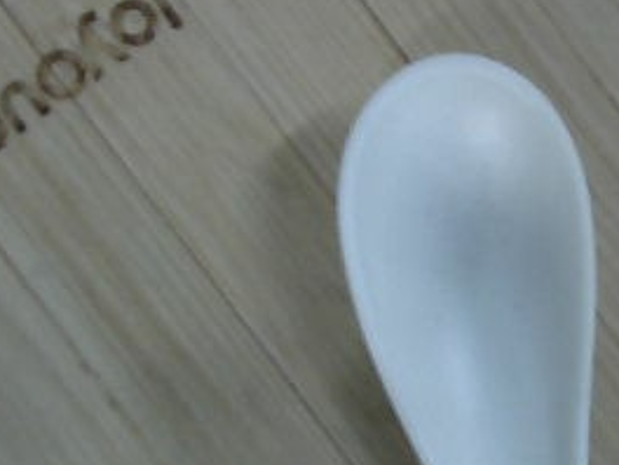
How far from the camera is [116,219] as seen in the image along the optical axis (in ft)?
0.557

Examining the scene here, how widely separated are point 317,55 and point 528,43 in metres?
0.033

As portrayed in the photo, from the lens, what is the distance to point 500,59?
0.168m

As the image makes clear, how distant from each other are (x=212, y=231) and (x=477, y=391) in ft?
0.155

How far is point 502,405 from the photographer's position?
156 mm

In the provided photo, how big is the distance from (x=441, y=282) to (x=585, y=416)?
0.094 ft

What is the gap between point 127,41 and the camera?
0.170 metres

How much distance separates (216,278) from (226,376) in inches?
0.60

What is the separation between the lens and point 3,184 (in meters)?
0.171

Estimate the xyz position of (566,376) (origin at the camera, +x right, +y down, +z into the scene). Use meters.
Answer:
(0.037, 0.021, 0.156)

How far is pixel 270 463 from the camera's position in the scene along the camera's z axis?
168mm

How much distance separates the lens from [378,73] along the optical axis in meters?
0.169

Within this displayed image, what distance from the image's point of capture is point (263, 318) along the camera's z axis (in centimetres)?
16.9

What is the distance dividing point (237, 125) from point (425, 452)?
2.25 inches

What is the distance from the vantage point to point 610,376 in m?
0.166

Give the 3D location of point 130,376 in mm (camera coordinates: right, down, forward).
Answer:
(-27, 22, 169)

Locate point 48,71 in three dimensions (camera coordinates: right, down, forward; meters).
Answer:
(-0.040, -0.025, 0.171)
